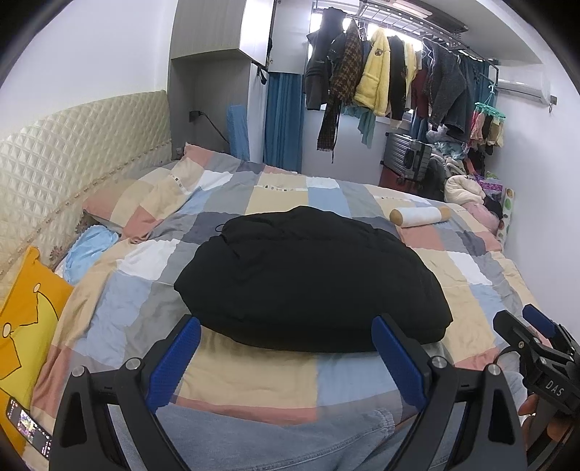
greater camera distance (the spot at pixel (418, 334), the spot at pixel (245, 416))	The spot at pixel (418, 334)
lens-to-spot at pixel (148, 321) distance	39.1 centimeters
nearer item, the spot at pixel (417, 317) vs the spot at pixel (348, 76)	The spot at pixel (417, 317)
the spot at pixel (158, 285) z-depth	46.7 centimeters
